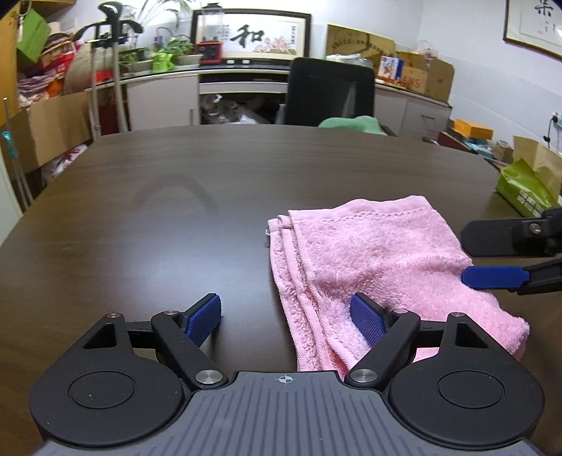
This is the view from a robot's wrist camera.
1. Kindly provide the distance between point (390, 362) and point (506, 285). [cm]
Roughly 15.5 cm
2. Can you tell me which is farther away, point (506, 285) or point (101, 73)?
Point (101, 73)
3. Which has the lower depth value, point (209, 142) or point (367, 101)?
Point (209, 142)
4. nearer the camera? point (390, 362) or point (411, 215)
Point (390, 362)
